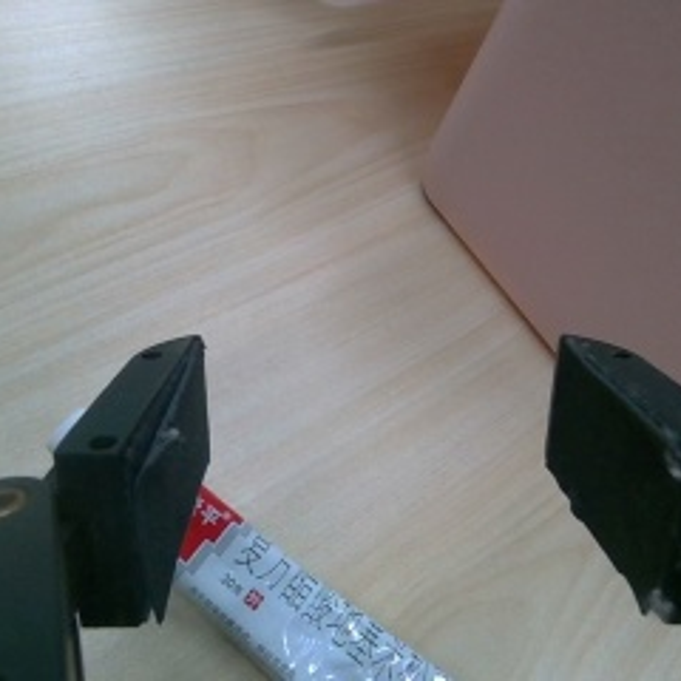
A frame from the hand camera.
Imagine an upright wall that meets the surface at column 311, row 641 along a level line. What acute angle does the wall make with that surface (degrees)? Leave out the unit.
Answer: 80
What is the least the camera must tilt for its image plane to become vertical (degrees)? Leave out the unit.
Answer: 56
